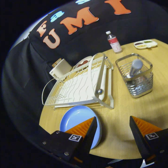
* **line length the light blue plate at (76, 119) to point (122, 97):** 7.2 inches
* **depth order the white dish rack at (81, 86) vs the light blue plate at (76, 119) - farther:** the white dish rack
* **farther one between the white box at (61, 68) and the white tray at (145, 44):** the white box
* **the small bottle at (114, 42) observed depth:** 14.4 inches
* **point (122, 97) range from camera:** 7.8 inches
